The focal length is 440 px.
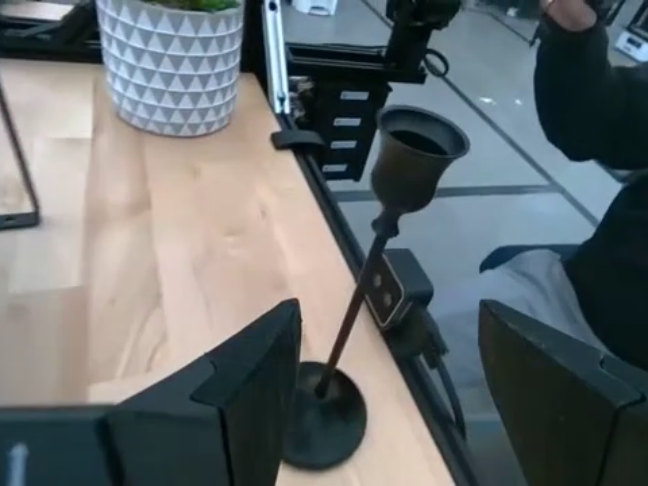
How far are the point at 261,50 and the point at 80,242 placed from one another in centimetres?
37.0

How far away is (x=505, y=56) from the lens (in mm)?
3977

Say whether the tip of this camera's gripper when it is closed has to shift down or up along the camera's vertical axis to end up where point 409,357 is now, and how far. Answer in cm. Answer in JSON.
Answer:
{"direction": "down", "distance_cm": 6.3}

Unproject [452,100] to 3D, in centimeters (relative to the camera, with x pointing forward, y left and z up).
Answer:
(290.9, -87.4, 96.3)

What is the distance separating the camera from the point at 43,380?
26.4 cm

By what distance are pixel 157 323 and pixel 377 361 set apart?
15.6 centimetres

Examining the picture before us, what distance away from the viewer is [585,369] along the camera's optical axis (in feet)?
0.215

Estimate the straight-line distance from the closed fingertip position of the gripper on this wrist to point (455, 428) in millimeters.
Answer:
217

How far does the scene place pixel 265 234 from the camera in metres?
0.392

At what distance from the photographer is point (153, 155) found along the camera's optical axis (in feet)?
1.451

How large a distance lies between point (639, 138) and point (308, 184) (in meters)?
0.496

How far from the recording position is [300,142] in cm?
49.7

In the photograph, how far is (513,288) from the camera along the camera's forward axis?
0.695 metres

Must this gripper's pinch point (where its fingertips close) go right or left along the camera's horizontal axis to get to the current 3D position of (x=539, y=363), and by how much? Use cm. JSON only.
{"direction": "right", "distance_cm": 2.0}

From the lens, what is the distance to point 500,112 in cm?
295.5

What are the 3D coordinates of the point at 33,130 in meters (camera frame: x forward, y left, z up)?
(0.435, 0.277, 0.108)

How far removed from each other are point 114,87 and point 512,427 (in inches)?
18.88

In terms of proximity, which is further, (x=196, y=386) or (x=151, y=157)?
(x=151, y=157)

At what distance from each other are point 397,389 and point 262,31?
0.487m

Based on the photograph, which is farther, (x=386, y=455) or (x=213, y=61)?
(x=213, y=61)

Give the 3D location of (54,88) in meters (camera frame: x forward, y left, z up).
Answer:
(0.495, 0.293, 0.169)

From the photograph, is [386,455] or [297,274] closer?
[386,455]

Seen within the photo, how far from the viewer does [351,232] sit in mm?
415

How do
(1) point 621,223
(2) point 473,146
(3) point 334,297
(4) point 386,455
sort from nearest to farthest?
(4) point 386,455 → (3) point 334,297 → (1) point 621,223 → (2) point 473,146

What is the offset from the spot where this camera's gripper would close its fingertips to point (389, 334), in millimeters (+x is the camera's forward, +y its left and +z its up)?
(216, -32, -48)

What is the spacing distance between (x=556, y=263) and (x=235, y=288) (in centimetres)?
58.3

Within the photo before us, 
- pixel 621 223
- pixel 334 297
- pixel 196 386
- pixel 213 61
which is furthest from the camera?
pixel 621 223
